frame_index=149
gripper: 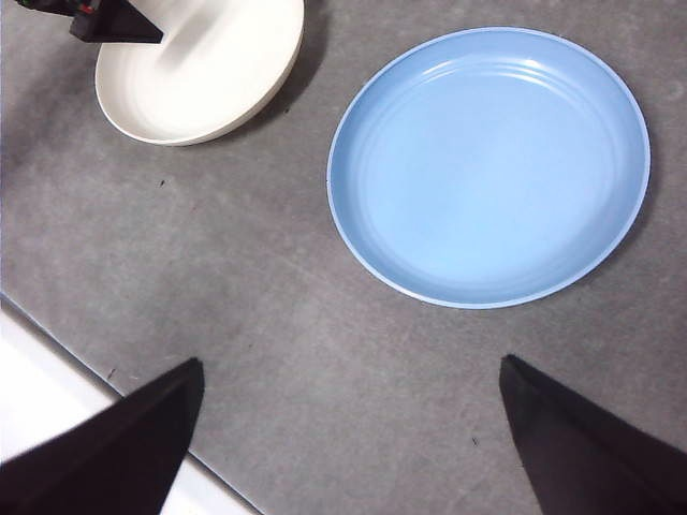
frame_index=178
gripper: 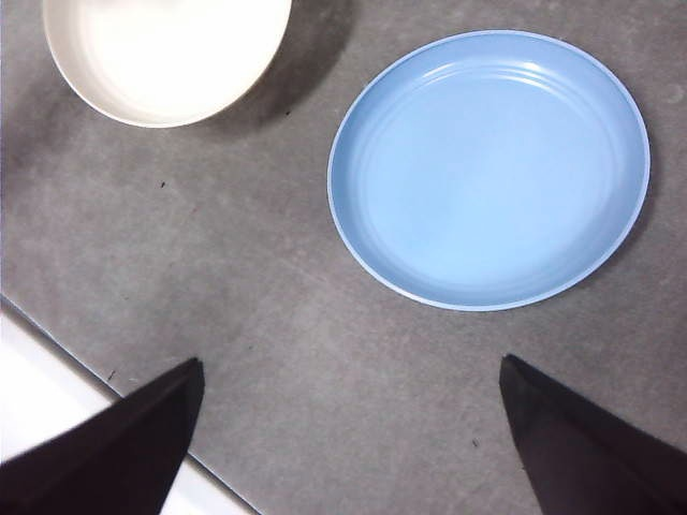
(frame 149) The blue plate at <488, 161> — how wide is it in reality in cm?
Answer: Something like 19.7cm.
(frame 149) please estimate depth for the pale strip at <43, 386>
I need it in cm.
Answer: It's roughly 37.6cm from the lens.
